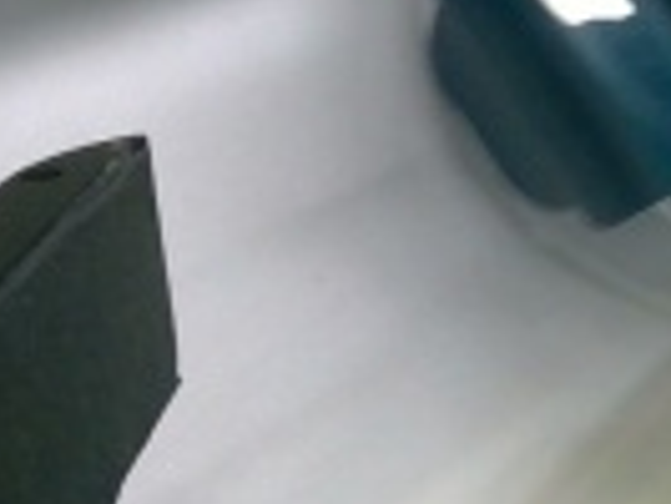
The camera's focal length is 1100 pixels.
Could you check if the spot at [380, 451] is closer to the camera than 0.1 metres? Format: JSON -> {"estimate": false}
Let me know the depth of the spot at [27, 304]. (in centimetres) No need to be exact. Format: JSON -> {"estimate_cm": 8}
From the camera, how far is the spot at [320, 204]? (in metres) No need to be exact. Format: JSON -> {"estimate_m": 0.20}
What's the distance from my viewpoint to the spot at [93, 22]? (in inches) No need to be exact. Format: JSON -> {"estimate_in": 8}
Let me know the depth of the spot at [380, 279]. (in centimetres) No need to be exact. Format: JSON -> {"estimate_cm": 20}
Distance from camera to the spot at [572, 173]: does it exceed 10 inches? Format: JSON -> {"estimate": false}
